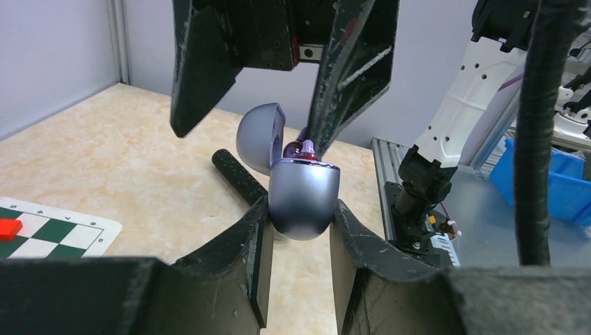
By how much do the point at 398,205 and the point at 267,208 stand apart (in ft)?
1.665

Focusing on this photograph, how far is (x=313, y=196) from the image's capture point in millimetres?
106

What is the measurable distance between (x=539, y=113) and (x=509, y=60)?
0.420 m

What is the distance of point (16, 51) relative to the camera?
548mm

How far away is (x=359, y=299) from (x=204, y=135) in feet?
2.213

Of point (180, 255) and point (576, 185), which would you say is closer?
point (180, 255)

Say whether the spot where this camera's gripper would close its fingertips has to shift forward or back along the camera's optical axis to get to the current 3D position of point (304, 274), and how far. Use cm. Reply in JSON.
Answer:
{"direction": "forward", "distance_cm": 29.6}

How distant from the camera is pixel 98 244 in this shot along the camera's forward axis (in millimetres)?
407

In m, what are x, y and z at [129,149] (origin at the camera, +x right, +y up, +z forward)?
(-0.335, 0.036, 0.589)

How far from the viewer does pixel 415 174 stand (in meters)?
0.520

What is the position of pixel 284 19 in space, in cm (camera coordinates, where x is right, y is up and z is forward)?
(-1.0, 8.7, 17.6)

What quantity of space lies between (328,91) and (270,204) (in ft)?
0.186

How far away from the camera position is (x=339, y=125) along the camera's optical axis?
154 mm

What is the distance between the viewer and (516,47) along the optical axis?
391 millimetres

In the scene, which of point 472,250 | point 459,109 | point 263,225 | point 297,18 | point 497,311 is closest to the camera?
point 497,311

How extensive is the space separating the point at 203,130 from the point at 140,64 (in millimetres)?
327

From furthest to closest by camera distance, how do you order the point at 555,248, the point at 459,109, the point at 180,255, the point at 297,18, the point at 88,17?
1. the point at 88,17
2. the point at 555,248
3. the point at 459,109
4. the point at 180,255
5. the point at 297,18

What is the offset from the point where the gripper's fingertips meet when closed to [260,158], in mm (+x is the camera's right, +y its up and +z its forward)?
(-15, 23, -37)

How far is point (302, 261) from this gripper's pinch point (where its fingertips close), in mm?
339

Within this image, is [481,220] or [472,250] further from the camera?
[481,220]

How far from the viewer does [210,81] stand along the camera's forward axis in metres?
0.180

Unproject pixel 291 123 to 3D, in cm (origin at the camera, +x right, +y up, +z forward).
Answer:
(-2.5, 12.7, 86.4)

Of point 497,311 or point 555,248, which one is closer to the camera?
point 497,311

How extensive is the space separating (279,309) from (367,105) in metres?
0.321

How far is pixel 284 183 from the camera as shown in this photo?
10.7cm

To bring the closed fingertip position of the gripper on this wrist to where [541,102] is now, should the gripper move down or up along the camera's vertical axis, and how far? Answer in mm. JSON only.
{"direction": "up", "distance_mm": 35}

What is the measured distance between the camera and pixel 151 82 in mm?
856
